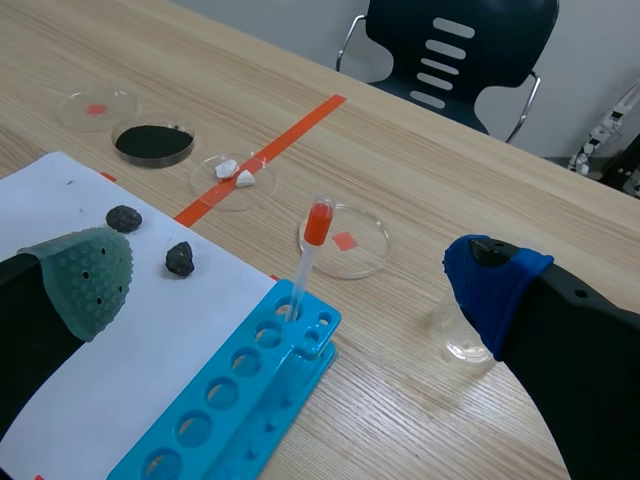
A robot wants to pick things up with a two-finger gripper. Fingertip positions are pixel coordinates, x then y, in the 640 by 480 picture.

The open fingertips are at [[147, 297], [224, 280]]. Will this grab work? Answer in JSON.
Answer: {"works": false, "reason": "misses"}

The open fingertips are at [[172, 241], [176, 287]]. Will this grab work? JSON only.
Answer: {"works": true}

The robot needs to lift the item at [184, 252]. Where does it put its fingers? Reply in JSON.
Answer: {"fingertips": [[154, 269], [205, 257]]}

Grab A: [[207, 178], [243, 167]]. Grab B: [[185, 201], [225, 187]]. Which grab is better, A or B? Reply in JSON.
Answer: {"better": "A", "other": "misses"}

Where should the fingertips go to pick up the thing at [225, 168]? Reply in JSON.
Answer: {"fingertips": [[207, 179], [246, 169]]}

